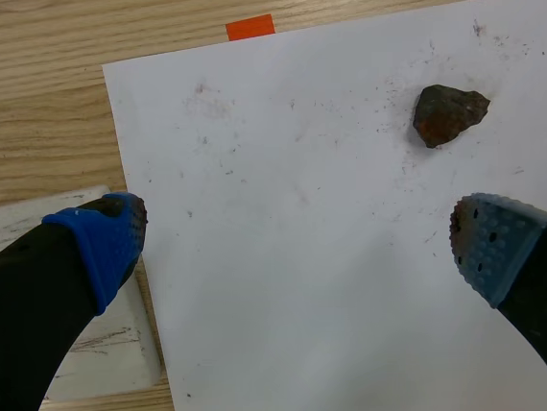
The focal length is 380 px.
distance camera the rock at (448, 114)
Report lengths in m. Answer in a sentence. In camera coordinates, the rock at (448, 114) has a depth of 0.154 metres.
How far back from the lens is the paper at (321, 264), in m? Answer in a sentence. From where the picture was taken, the paper at (321, 264) is about 0.182 metres away.
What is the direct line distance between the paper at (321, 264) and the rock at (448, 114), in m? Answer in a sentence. The segment joining the paper at (321, 264) and the rock at (448, 114) has a length of 0.086 metres.
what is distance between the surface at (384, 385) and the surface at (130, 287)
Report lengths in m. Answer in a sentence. The Euclidean distance from the surface at (384, 385) to the surface at (130, 287) measures 0.137 metres.
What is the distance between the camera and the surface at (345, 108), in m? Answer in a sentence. Along the camera's viewing axis, the surface at (345, 108) is 0.169 metres out.
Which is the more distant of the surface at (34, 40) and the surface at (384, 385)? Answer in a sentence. Of the surface at (34, 40) and the surface at (384, 385), the more remote from the camera is the surface at (384, 385).
